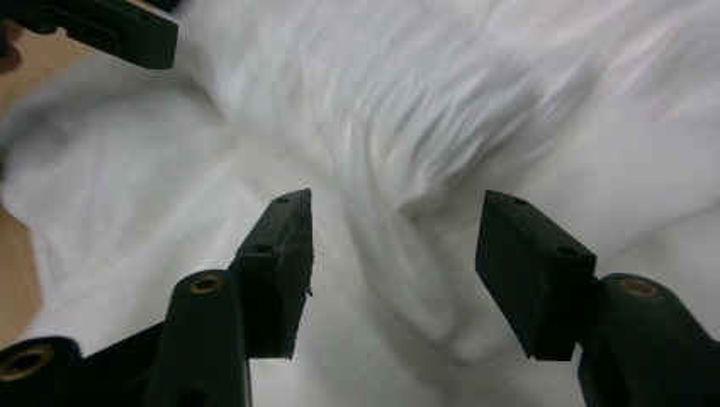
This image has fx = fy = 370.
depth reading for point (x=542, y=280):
7.3cm
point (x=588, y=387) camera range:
6.6cm
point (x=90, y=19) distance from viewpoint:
15.9cm
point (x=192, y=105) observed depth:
25.6cm
